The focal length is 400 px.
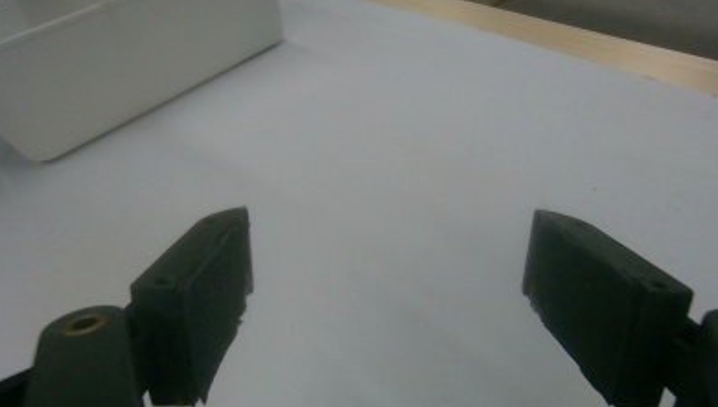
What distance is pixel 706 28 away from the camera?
1538 mm

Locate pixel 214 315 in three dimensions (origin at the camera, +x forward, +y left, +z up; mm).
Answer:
(75, 27, -21)

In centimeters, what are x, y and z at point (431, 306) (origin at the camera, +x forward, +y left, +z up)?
(20.7, -3.8, -5.3)

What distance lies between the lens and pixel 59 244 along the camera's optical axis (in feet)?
0.851

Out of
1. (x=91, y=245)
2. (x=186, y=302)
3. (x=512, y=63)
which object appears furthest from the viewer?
(x=512, y=63)

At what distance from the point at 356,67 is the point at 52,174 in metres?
0.266

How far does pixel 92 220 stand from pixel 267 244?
0.132 meters

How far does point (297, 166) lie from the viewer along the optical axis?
11.30 inches

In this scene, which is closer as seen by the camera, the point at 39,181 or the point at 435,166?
the point at 435,166

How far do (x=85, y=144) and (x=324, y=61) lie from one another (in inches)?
8.67

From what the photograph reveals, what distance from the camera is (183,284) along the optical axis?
0.214 feet

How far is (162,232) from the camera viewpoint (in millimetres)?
258

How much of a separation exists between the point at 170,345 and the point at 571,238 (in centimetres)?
7.9

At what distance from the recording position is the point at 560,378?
0.581 feet

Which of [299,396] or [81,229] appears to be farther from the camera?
[81,229]

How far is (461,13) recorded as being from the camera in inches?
18.04

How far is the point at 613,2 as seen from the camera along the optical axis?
68.92 inches

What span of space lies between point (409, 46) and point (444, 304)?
0.268m

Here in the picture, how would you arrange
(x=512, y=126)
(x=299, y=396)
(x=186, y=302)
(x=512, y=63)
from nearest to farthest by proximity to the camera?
1. (x=186, y=302)
2. (x=299, y=396)
3. (x=512, y=126)
4. (x=512, y=63)

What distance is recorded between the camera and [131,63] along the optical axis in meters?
0.319

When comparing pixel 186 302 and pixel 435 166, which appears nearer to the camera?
pixel 186 302

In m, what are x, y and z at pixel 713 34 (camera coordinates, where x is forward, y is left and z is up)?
(1.508, -1.317, 0.630)
